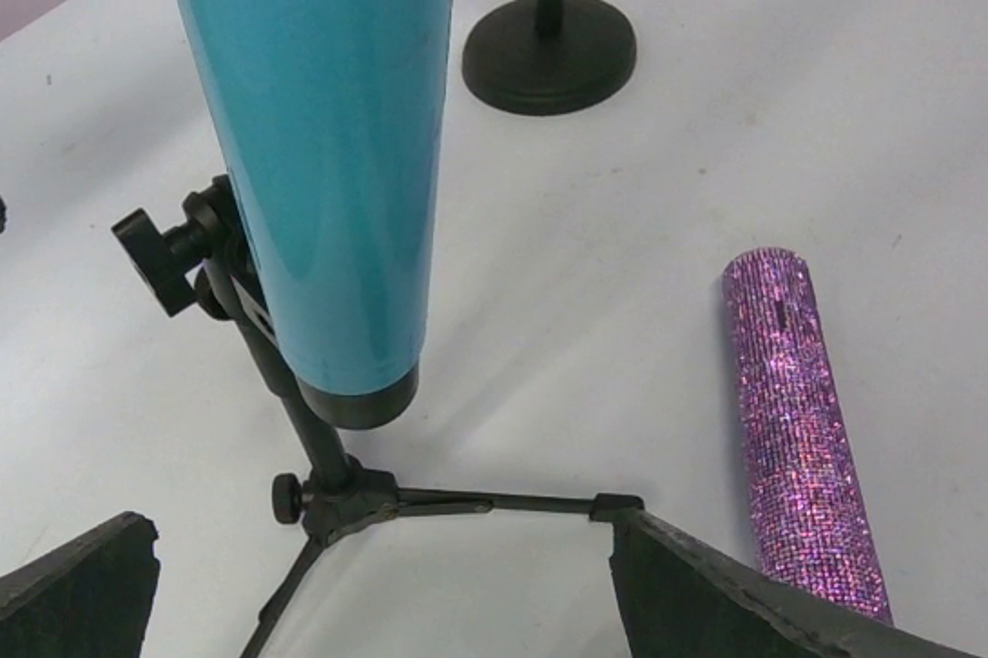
The black tripod stand at pixel column 348, row 497 sits 17.4cm from the gripper's fingertips.
From the hand's current position, the purple glittery microphone at pixel column 809, row 503 is to the right.
